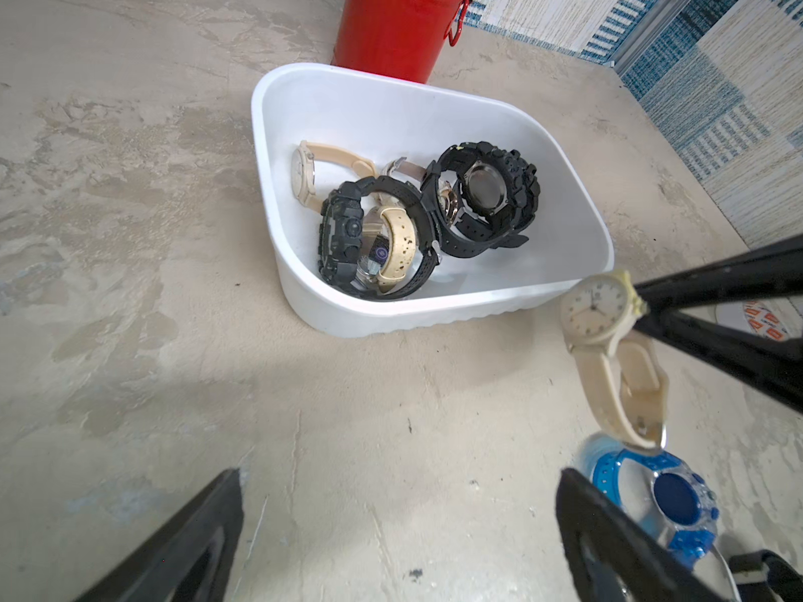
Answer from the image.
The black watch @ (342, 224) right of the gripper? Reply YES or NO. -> NO.
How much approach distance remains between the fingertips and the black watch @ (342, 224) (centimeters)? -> About 11.6 cm.
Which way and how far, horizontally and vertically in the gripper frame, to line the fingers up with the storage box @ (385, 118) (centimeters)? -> Left by 1.2 cm, up by 8.3 cm.
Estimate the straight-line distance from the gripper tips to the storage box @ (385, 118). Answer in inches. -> roughly 9.0 in
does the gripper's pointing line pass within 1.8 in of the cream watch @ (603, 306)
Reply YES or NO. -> NO.
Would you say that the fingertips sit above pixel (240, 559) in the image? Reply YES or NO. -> YES.
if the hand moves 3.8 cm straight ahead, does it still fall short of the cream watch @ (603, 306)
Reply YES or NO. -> YES.
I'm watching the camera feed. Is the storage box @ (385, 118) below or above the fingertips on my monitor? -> Above.
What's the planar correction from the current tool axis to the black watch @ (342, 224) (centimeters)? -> Left by 3.2 cm, up by 3.6 cm.
